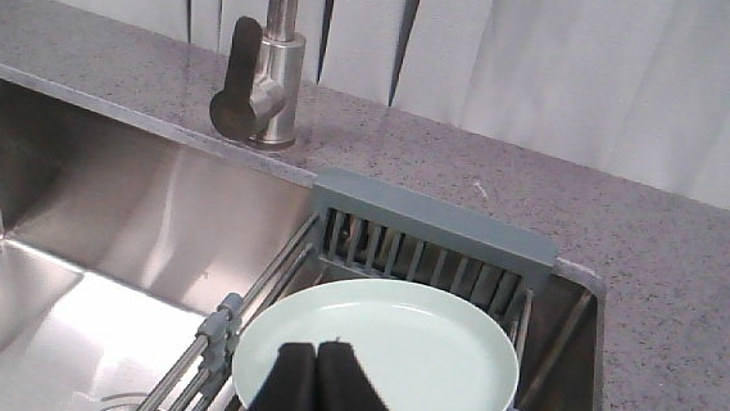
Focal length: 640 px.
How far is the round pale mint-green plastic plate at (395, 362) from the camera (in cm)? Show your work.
Physical size ≈ 17.5 cm
Edge pixels: (253, 321), (512, 397)
Size in the image = √((512 − 253)² + (397 − 321)²) = 270 px
Depth = focal length × physical size / size in the image = 640 × 17.5 / 270 = 41.5 cm
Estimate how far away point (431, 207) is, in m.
0.501
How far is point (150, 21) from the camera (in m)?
0.705
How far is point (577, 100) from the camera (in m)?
0.574
